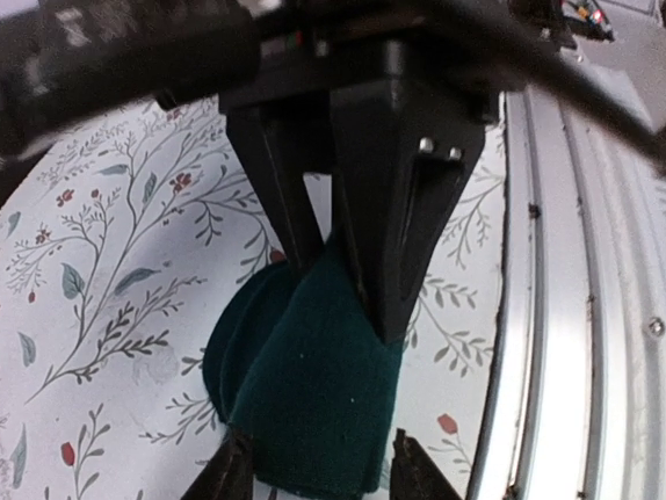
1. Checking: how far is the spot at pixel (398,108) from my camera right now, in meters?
around 0.085m
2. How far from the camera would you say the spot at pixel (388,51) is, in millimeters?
around 82mm
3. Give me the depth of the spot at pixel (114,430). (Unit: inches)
around 5.3in
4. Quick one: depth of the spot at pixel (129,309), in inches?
around 6.7in
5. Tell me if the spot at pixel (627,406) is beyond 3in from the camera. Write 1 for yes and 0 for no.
1
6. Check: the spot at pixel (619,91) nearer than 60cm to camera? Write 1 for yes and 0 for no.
1
